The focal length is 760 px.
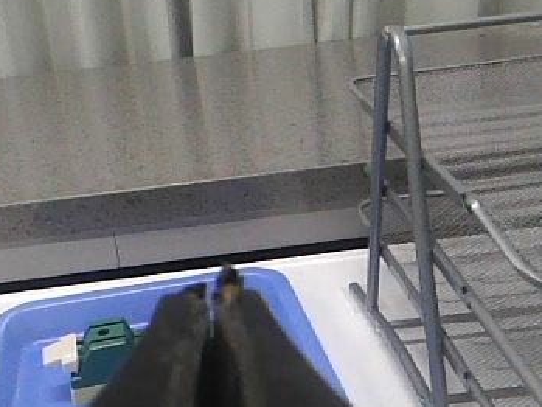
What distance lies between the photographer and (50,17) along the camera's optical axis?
125.0 centimetres

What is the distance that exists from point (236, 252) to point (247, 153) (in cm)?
10.8

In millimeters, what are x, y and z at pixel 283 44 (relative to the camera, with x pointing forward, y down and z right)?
(1295, -272, 21)

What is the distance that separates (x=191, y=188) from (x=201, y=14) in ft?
1.972

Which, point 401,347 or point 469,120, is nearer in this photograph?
point 401,347

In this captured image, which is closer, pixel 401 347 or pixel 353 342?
pixel 401 347

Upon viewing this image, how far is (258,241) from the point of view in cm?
78.2

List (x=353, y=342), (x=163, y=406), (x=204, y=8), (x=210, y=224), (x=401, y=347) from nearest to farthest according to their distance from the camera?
1. (x=163, y=406)
2. (x=401, y=347)
3. (x=353, y=342)
4. (x=210, y=224)
5. (x=204, y=8)

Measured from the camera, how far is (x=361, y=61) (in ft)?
3.797

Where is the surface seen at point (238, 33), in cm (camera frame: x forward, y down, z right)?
(130.1, -29.4, -5.6)

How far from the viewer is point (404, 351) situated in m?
0.591

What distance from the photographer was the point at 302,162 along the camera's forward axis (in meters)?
0.774

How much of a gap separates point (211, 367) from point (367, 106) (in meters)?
0.526

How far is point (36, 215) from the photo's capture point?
0.729m

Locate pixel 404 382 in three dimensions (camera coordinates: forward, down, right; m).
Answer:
(0.592, 0.134, 0.099)

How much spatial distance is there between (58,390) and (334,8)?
0.880 meters

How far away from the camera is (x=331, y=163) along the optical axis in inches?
30.03

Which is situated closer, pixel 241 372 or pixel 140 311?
pixel 241 372

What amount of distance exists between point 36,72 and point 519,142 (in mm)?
917

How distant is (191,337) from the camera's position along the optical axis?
10.4cm

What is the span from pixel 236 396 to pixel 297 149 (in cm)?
72.3

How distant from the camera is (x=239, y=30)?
1296mm

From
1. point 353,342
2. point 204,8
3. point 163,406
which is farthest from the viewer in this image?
point 204,8
